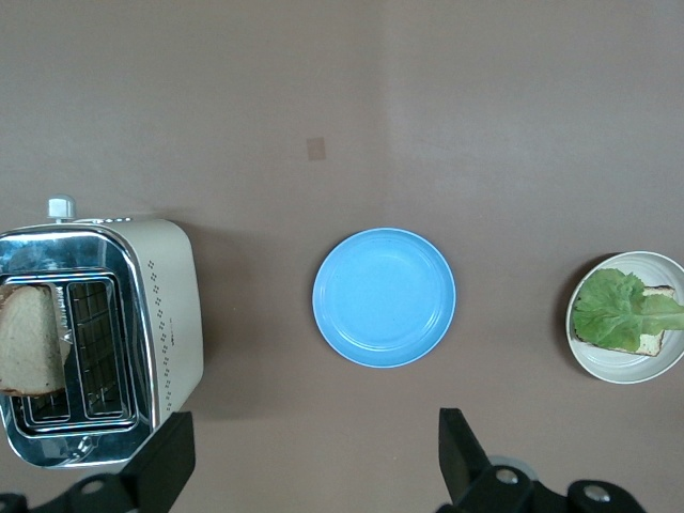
fingertip-to-toaster lateral offset ... 20.6 cm left
fingertip plane to the blue plate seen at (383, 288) ... 42.3 cm
end effector to the top bread slice seen at (32, 369) axial ... 21.7 cm
lateral correction for the top bread slice seen at (32, 369) ... left
required lateral move for the blue plate ... right
required vertical gripper shift to the toaster, wrist frame ... 2.5 cm up
